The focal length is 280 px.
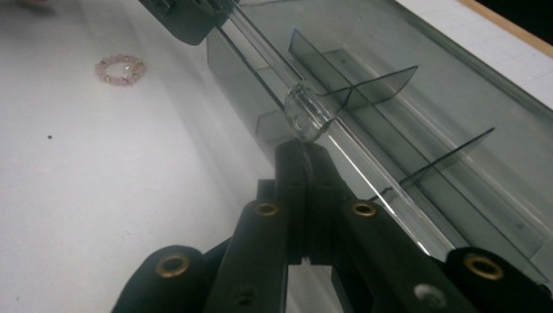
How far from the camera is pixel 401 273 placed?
5.0 cm

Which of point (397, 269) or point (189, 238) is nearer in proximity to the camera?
point (397, 269)

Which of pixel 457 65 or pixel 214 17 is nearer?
pixel 214 17

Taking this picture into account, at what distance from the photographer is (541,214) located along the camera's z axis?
15.0 centimetres

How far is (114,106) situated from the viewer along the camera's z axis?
154 millimetres

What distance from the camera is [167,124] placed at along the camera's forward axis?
15.2 cm

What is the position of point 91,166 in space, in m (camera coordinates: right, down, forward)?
(-0.085, 0.004, 0.131)

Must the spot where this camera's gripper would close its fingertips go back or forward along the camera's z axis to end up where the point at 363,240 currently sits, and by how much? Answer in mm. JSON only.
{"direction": "back", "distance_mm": 53}

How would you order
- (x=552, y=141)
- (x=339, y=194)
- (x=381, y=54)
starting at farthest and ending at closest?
(x=381, y=54) → (x=552, y=141) → (x=339, y=194)

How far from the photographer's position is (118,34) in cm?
19.1

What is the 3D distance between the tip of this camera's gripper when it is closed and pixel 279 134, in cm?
1.9

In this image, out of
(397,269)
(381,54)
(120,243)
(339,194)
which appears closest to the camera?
(397,269)

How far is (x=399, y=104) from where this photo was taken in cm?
19.2

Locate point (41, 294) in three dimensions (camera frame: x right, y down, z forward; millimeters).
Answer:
(-83, 48, 99)

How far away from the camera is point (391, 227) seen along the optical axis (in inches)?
2.50

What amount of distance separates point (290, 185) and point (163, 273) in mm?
38

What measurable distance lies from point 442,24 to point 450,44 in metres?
0.161

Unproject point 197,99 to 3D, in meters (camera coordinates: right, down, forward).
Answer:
(-0.046, -0.034, 0.167)

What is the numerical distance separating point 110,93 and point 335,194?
0.146 metres

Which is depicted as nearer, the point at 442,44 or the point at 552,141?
the point at 552,141

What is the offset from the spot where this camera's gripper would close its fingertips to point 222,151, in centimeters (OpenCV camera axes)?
(-3.7, -1.1, 3.6)

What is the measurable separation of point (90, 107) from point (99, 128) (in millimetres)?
17

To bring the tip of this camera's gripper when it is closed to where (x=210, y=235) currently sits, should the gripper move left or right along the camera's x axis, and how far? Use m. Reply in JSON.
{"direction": "left", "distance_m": 0.037}

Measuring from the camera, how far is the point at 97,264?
4.23 inches

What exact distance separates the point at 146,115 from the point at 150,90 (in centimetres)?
2.0

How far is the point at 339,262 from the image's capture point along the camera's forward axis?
7.3cm

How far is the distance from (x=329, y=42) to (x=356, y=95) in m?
0.066
